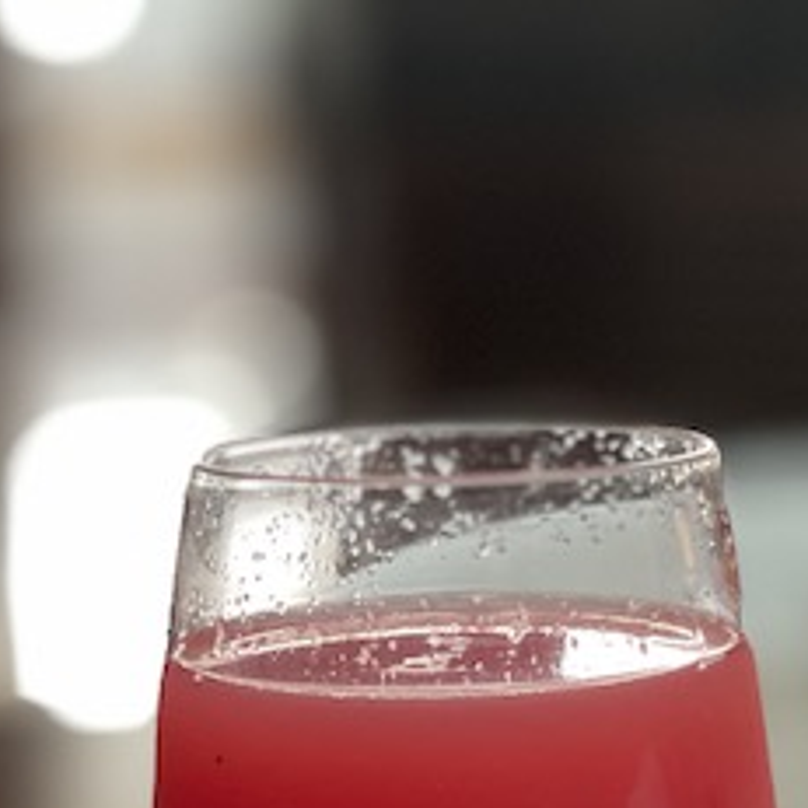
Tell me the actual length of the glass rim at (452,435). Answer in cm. 5.7 centimeters
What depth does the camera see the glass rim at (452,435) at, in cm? 47.9 centimeters
